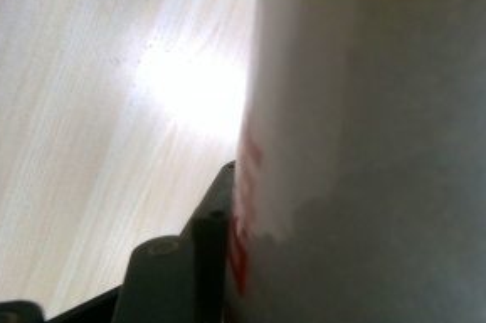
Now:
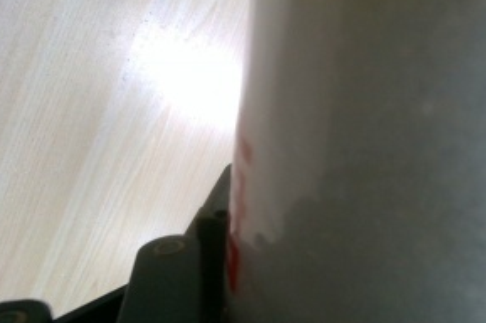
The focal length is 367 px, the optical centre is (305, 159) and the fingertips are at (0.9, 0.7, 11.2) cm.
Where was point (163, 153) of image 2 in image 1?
[171, 174]
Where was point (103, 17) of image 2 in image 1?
[108, 46]
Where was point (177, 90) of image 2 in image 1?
[184, 109]
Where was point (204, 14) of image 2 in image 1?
[207, 35]
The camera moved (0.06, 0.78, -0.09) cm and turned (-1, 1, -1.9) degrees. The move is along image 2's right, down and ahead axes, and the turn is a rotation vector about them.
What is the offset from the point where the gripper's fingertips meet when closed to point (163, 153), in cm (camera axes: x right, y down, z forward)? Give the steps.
Same point in image 1: (171, 174)
Lens distortion: small, but the parallax is too slight for a reliable depth
Depth by eye ≈ 31.2 cm
Right of the camera = (x − centre x) × depth / focal length = (163 − 305) × 31.2 / 367 = -12.1 cm
Down from the camera = (y − centre y) × depth / focal length = (153 − 159) × 31.2 / 367 = -0.5 cm
From the fingertips = (right, down, depth) − fingertips = (-12.1, -0.5, 31.2) − (0.9, 0.7, 11.2) = (-13.0, -1.2, 20.0) cm
Would the fingertips close on that exact spot? no
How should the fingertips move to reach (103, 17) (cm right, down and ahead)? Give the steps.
Same point in image 1: (108, 46)
Lens distortion: small
Without the rotation = (108, 46) rotated by (1, -1, 1.9) degrees = (103, 31)
Disparity in y = 31 − 17 = 14 px
Pixels from centre = 31 − 159 = -128 px
Depth = (focal length × move down − pixels from centre × move ahead) / disparity = (367 × 0.78 − (-128) × (-0.09)) / 14 = (286.26 − 11.52) / 14 = 274.74 / 14 = 19.6 cm
Right of the camera ≈ -10.9 cm
Down from the camera ≈ -7.7 cm
From the fingertips = (right, down, depth) − fingertips = (-10.9, -7.7, 19.6) − (0.9, 0.7, 11.2) = (-11.8, -8.4, 8.4) cm
Would the fingertips close on that exact spot? no
